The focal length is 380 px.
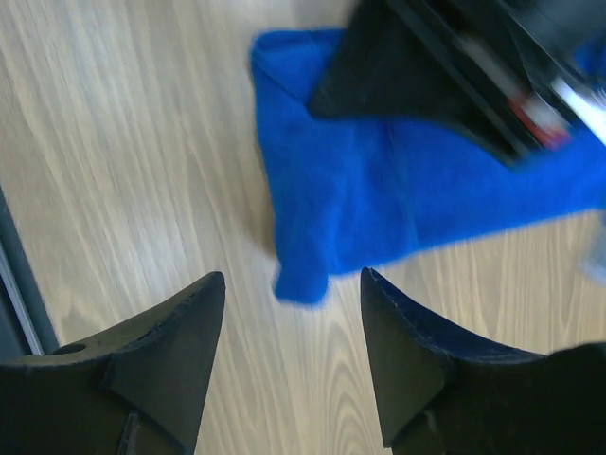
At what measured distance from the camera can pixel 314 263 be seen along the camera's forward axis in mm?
221

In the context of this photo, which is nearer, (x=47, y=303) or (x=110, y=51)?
(x=110, y=51)

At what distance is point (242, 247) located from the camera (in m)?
0.252

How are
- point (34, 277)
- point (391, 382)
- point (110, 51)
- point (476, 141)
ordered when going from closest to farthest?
point (391, 382) < point (476, 141) < point (110, 51) < point (34, 277)

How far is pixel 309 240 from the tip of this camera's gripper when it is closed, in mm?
78

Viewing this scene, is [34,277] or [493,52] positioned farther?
[34,277]

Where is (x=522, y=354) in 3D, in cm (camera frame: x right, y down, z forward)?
(3.9, 2.2, 6.7)

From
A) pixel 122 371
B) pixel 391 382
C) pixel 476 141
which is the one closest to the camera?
pixel 122 371

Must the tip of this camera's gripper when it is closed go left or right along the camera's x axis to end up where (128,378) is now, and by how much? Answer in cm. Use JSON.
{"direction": "left", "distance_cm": 2.8}

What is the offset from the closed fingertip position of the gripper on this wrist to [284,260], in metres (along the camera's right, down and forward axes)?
(-0.007, -0.001, 0.075)

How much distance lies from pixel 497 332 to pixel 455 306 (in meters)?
0.050

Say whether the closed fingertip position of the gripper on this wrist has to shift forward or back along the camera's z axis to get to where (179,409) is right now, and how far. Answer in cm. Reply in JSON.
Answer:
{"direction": "back", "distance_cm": 5.4}

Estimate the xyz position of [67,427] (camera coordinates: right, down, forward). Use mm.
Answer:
(-36, 30, 56)

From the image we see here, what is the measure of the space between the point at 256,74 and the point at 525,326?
0.965ft

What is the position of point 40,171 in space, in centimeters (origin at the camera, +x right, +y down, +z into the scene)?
(-15.5, -3.5, 21.7)

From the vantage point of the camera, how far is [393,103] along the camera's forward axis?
17.4 cm

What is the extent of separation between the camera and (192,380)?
10.6 centimetres

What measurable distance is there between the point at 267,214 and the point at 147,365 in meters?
0.178

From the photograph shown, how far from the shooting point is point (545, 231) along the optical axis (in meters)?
0.297

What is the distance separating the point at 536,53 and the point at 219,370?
0.258 m

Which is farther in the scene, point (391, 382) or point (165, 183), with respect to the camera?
point (165, 183)

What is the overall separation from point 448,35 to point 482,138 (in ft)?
0.133

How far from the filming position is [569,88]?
12.2cm

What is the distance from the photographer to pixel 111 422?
6.3 cm

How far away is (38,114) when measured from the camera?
0.691 feet

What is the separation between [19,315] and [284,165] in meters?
0.193

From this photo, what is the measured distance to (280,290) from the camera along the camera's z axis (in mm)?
214
